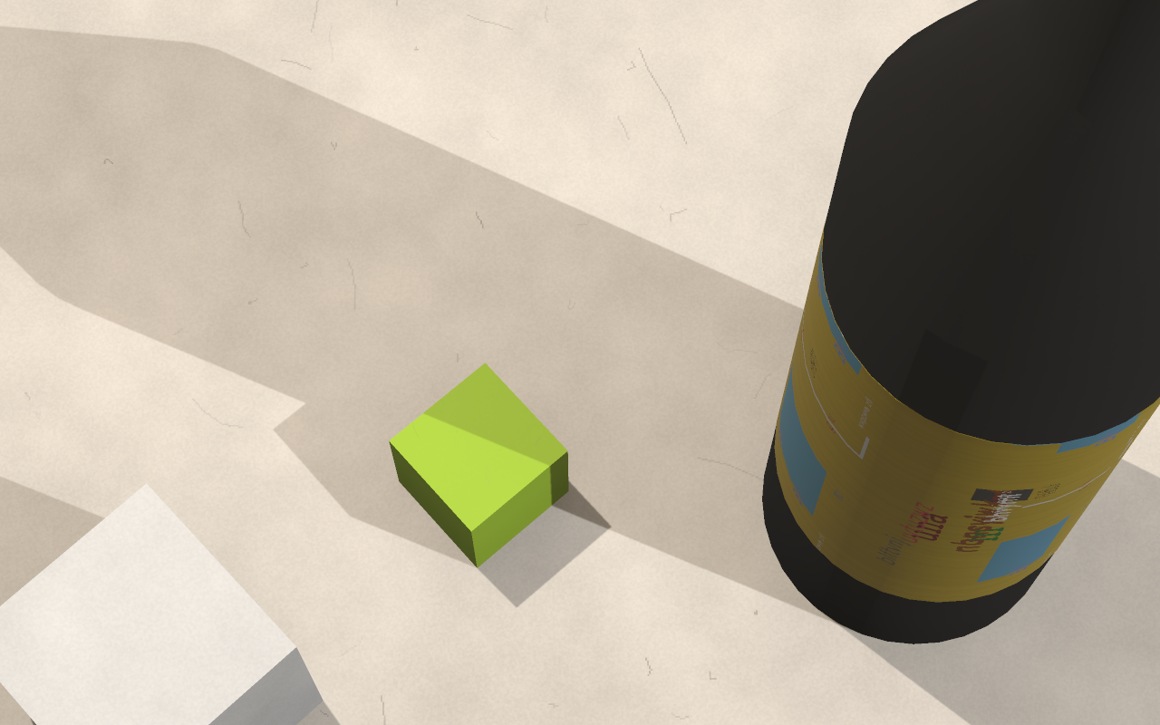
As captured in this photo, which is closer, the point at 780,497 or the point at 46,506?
the point at 780,497

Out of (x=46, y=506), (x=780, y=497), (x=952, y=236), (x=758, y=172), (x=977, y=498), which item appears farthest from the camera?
(x=758, y=172)

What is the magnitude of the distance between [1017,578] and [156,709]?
0.661ft

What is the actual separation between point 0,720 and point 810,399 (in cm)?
22.6

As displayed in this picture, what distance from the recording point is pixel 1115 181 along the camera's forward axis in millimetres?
340

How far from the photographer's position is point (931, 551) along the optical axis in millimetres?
471

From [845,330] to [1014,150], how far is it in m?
0.074

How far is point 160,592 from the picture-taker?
0.493 meters

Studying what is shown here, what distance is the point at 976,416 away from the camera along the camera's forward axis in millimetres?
395

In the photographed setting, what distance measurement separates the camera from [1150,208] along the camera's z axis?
0.345m

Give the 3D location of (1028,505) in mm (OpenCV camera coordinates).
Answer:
(92, 29, 440)

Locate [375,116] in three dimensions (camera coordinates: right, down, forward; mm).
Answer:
(-57, -69, 600)

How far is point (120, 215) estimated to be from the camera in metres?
0.589

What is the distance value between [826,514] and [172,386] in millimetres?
187

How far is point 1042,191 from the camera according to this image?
13.57 inches

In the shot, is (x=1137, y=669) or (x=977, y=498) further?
(x=1137, y=669)

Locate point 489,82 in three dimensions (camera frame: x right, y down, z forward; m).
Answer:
(-0.025, -0.079, 0.604)

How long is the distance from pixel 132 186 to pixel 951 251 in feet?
0.977

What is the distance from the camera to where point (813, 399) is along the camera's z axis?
1.485 ft

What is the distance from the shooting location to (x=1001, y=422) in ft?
1.295

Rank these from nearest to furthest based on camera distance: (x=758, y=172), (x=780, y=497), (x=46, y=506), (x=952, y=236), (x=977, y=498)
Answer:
1. (x=952, y=236)
2. (x=977, y=498)
3. (x=780, y=497)
4. (x=46, y=506)
5. (x=758, y=172)

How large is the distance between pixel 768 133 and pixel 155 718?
0.779 ft

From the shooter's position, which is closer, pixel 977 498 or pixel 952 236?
pixel 952 236
